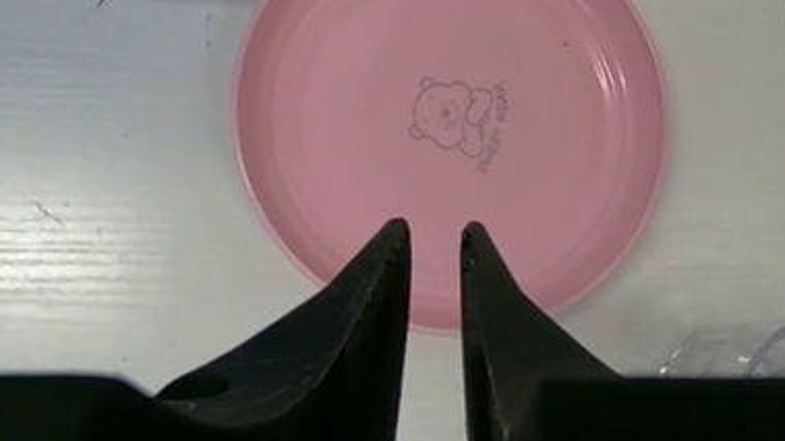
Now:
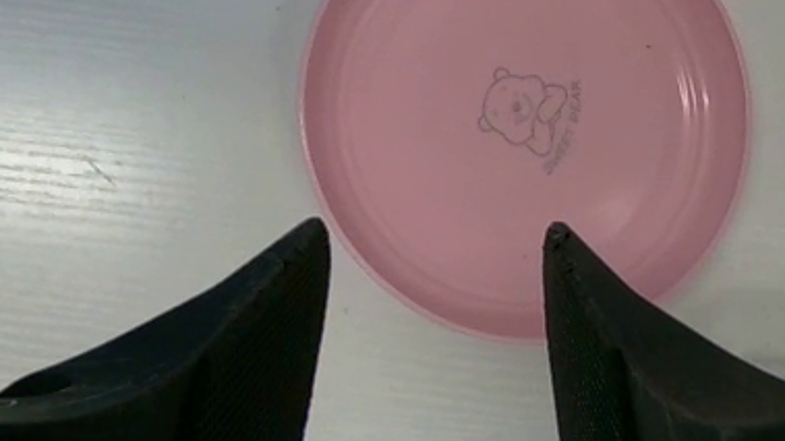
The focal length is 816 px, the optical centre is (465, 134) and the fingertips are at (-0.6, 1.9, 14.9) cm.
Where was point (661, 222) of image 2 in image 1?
[595, 207]
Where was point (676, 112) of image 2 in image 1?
[598, 105]
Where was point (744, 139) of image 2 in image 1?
[663, 124]
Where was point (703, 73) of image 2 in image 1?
[620, 66]
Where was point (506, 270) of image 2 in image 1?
[449, 267]
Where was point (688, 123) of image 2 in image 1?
[611, 114]
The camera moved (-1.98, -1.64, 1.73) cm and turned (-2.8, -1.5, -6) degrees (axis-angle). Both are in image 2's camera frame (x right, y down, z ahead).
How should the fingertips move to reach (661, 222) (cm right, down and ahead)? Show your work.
In image 1: (595, 207)
Lens distortion: small
With the camera's turn undone = (595, 207) rotated by (2.8, 1.5, 6) degrees = (610, 182)
Parallax in x = 610 − 661 = -51 px
Pixels from centre = 610 − 465 = 145 px
Depth = (focal length × move right − pixels from centre × move ahead) / parallax = (816 × (-1.98) − 145 × 1.73) / (-51) = (-1615.68 − 250.85) / (-51) = -1866.53 / (-51) = 36.6 cm
Right of the camera = (x − centre x) × depth / focal length = (661 − 465) × 36.6 / 816 = 8.8 cm
Down from the camera = (y − centre y) × depth / focal length = (222 − 134) × 36.6 / 816 = 3.9 cm
From the fingertips = (right, down, depth) − fingertips = (8.8, 3.9, 36.6) − (-0.6, 1.9, 14.9) = (9.4, 2.0, 21.7) cm
Would the fingertips close on that exact spot? no
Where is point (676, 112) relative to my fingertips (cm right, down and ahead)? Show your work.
In image 1: (598, 105)
Lens distortion: small
With the camera's turn undone = (598, 105) rotated by (2.8, 1.5, 6) degrees = (625, 80)
Parallax in x = 625 − 676 = -51 px
Pixels from centre = 625 − 465 = 160 px
Depth = (focal length × move right − pixels from centre × move ahead) / parallax = (816 × (-1.98) − 160 × 1.73) / (-51) = (-1615.68 − 276.8) / (-51) = -1892.48 / (-51) = 37.1 cm
Right of the camera = (x − centre x) × depth / focal length = (676 − 465) × 37.1 / 816 = 9.6 cm
Down from the camera = (y − centre y) × depth / focal length = (112 − 134) × 37.1 / 816 = -1.0 cm
From the fingertips = (right, down, depth) − fingertips = (9.6, -1.0, 37.1) − (-0.6, 1.9, 14.9) = (10.2, -2.9, 22.2) cm
Would the fingertips close on that exact spot? no
